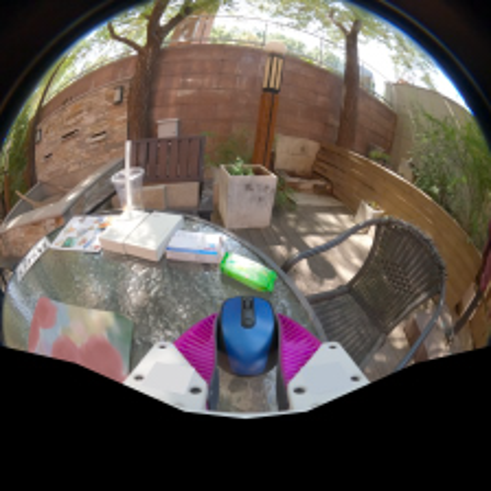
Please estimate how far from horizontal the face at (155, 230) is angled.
about 2 deg
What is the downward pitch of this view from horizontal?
about 39 deg
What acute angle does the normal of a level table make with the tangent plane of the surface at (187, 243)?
about 87 deg
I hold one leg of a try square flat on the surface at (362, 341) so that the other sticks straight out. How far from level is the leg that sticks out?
about 85 deg
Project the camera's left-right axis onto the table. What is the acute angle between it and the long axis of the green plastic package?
about 23 deg
